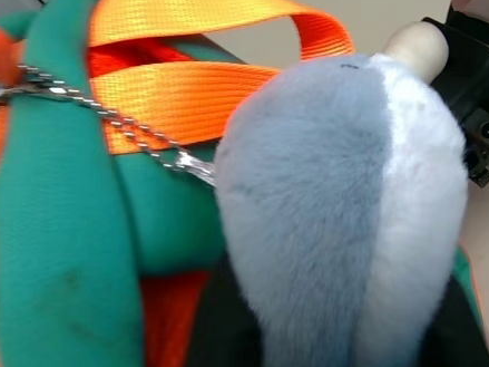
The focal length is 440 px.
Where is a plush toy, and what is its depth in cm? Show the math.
Pixel: (342, 177)
Endpoints: (227, 238), (466, 195)
Size in the image = sqrt((466 - 227)^2 + (238 - 195)^2) = 243 px
True size: about 4.6 cm
Depth = focal length * true size / size in the image = 440 * 4.6 / 243 = 8.3 cm
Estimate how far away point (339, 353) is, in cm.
7.8
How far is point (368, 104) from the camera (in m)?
0.081
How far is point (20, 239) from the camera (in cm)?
8.8
